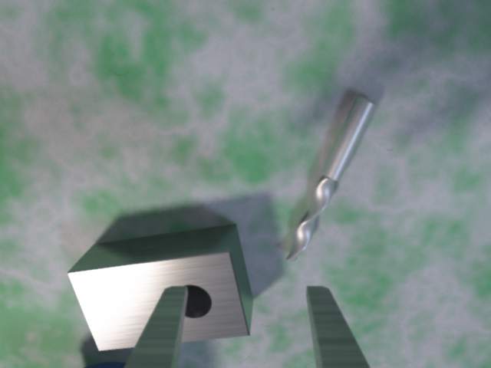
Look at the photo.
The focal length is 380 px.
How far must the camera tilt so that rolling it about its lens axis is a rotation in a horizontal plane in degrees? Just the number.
20
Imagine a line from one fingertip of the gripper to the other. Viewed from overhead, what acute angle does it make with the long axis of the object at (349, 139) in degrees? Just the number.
70
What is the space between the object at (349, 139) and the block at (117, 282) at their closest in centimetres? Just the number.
2.0
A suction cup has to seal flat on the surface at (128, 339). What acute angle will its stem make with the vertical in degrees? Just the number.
0
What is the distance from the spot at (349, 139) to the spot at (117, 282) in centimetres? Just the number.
11.3
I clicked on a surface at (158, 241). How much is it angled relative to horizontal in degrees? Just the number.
90
